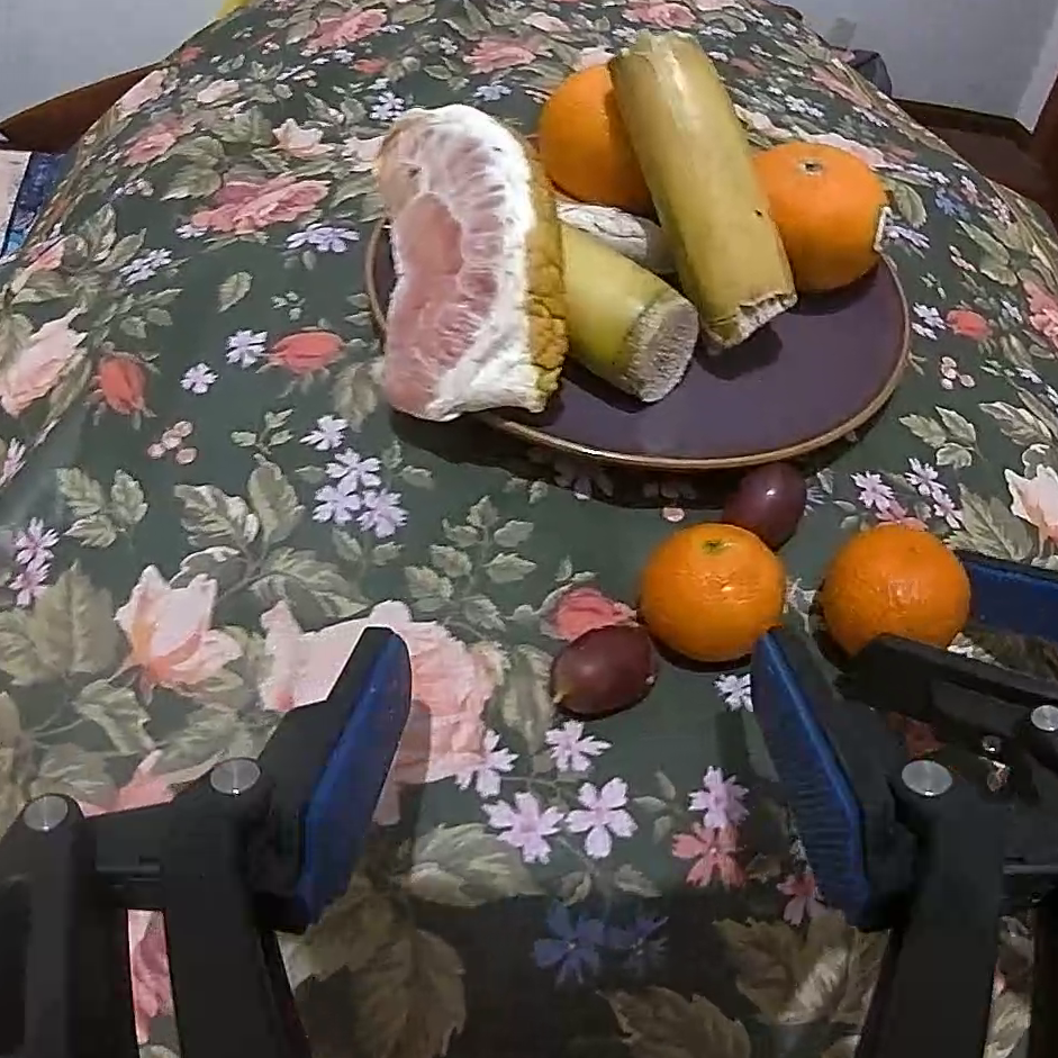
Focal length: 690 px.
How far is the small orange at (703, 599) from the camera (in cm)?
15.8
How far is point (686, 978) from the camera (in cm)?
10.6
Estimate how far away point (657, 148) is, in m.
0.21
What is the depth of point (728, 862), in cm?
12.2
